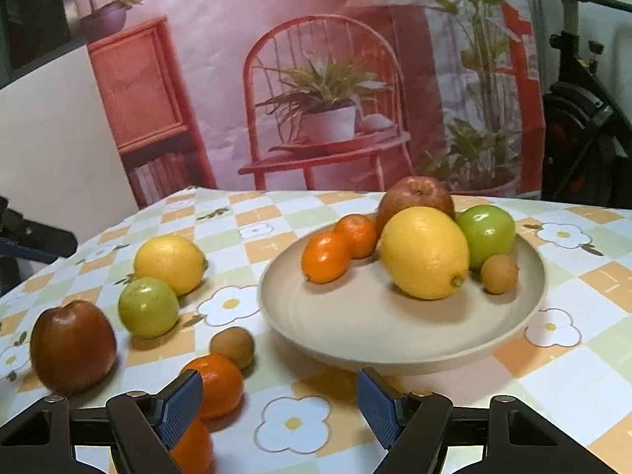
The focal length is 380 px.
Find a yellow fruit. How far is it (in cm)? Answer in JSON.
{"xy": [425, 253], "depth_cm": 20.6}
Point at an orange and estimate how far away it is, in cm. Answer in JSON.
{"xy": [357, 227], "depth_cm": 29.1}
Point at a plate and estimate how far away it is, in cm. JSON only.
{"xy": [354, 322], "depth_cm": 23.6}
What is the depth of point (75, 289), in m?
0.401
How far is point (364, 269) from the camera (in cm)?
28.6
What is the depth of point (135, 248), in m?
0.469
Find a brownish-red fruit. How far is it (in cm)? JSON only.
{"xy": [72, 347], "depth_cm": 21.6}
